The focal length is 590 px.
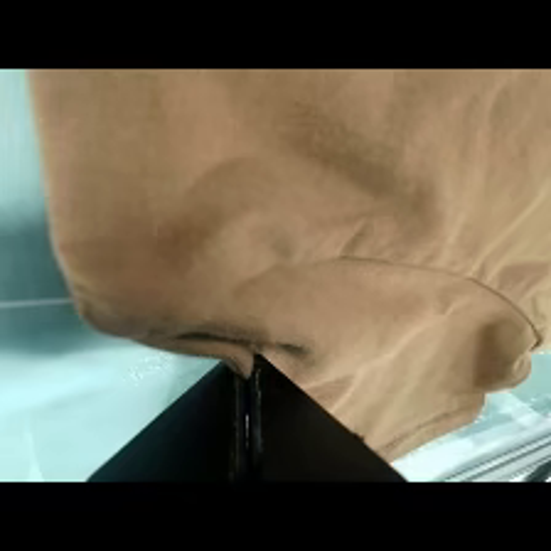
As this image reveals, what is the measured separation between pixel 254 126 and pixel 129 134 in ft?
0.091

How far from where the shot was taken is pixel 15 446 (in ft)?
0.499

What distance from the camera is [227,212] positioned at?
126 mm

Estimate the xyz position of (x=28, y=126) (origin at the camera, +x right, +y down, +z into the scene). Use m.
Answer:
(-0.038, -0.027, 0.099)

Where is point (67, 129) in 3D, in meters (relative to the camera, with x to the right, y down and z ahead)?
(-0.031, -0.026, 0.097)

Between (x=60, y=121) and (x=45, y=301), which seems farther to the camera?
(x=45, y=301)

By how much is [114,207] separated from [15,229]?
1.9 centimetres

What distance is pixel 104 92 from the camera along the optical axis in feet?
0.316

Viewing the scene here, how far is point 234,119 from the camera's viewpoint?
0.115 meters

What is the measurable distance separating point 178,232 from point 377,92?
5.3cm

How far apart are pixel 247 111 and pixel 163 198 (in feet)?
0.077

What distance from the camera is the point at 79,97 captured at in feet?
0.312

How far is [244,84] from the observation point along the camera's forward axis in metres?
0.111

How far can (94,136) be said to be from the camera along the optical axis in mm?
100

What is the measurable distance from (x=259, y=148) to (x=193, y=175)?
1.6 centimetres

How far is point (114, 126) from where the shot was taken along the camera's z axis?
101 millimetres

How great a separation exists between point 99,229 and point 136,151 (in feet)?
0.058

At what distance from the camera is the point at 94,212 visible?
11.0cm

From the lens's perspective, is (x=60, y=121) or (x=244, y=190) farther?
(x=244, y=190)

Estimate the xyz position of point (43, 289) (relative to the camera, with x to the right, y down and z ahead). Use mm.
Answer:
(-44, 1, 122)
